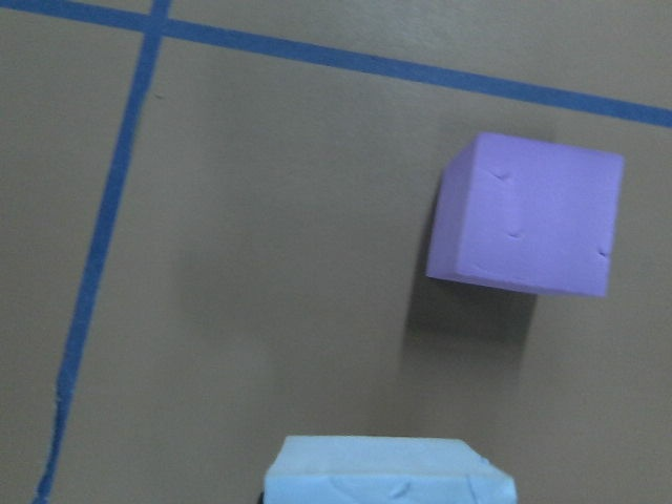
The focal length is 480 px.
The camera sees the spot at <306, 180> at a depth of 10.0in.
From where the picture was taken, the spot at <60, 298> is about 9.8in away.
Checking the spot at <516, 244> against the spot at <271, 328>, the one with less depth is the spot at <516, 244>.
The spot at <110, 229> is at a depth of 9.9in.
The camera sees the spot at <47, 321> at a depth of 9.8in.
From the look of it, the spot at <434, 130> is 10.1in from the camera.
